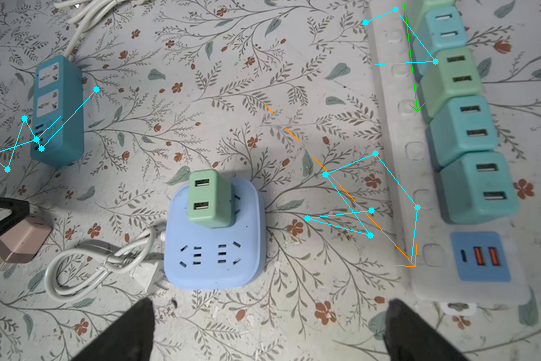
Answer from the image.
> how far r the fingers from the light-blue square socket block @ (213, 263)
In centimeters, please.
14.2 cm.
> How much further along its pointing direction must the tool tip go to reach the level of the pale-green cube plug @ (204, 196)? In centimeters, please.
10.7 cm.
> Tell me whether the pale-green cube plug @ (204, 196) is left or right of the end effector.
Left.
